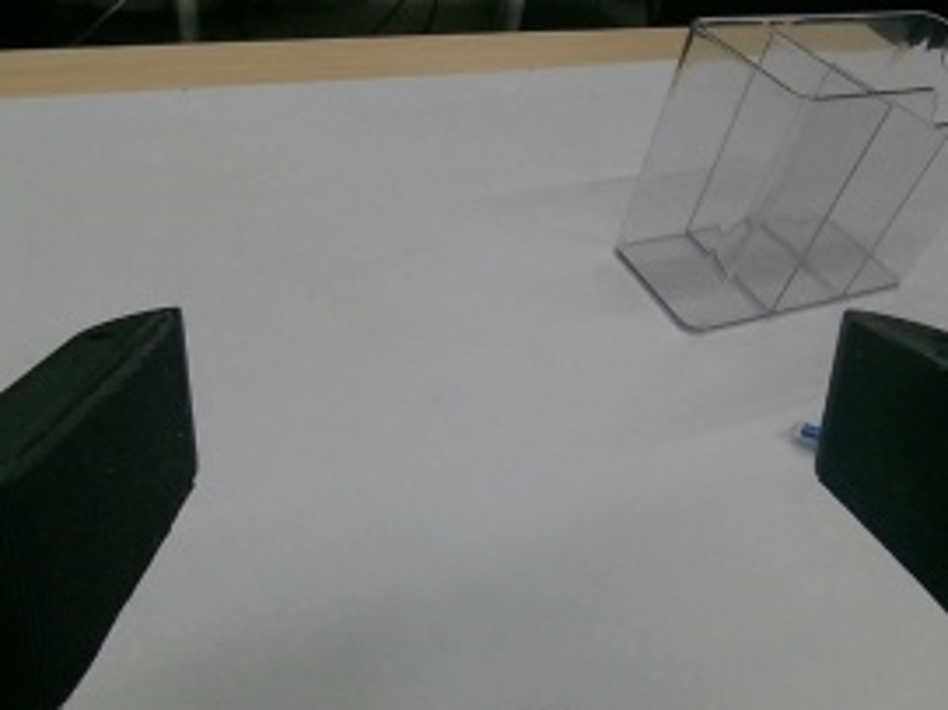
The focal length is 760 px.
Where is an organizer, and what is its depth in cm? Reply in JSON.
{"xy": [827, 141], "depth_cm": 24.8}
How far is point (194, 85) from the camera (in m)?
0.41
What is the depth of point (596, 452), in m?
0.25
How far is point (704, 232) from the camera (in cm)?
28.3
